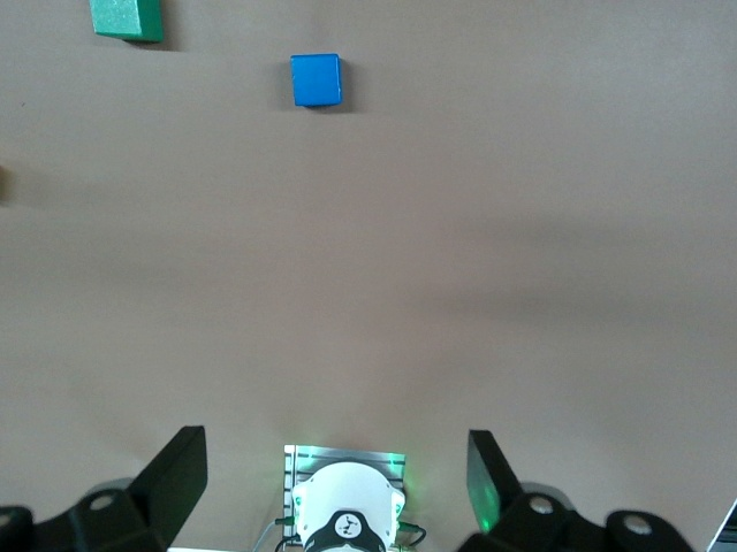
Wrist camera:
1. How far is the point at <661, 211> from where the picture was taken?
56.9 cm
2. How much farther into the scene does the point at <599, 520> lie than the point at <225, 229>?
19.9 cm
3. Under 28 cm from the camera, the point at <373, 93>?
no
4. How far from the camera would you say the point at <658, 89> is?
51.4 cm
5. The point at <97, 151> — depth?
54.2 cm
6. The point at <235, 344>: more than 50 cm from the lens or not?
yes
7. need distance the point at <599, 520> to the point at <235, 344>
69.8 cm
